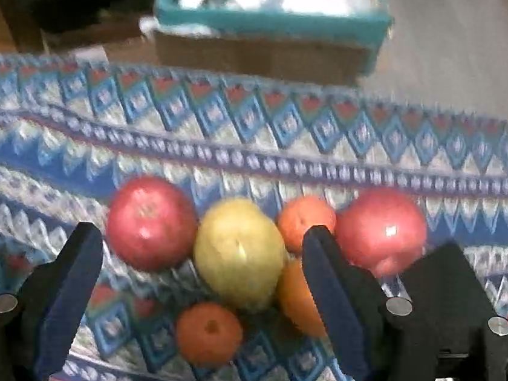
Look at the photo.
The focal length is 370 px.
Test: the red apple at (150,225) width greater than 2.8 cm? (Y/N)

Y.

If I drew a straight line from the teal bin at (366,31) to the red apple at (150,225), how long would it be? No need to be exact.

About 43 cm.

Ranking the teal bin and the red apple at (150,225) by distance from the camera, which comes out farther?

The teal bin.

